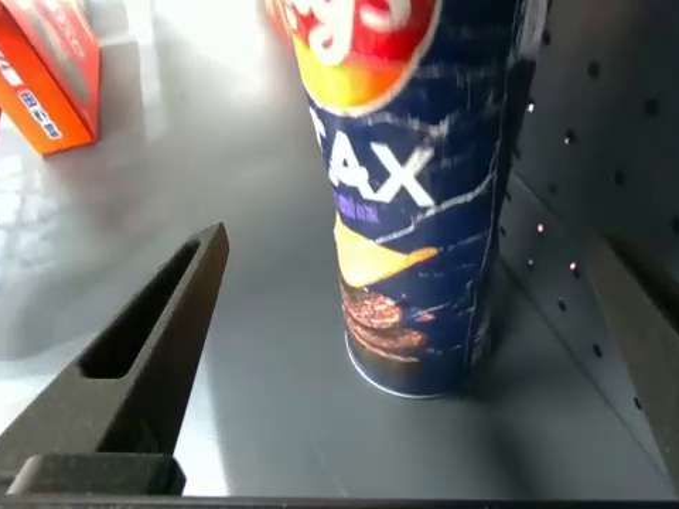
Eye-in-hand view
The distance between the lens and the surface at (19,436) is 7.0 cm.
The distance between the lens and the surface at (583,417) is 18.6 cm.
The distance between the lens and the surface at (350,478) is 18.9 cm.
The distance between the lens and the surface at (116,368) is 8.5 cm.
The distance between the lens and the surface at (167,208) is 30.6 cm.
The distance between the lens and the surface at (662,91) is 11.7 cm.
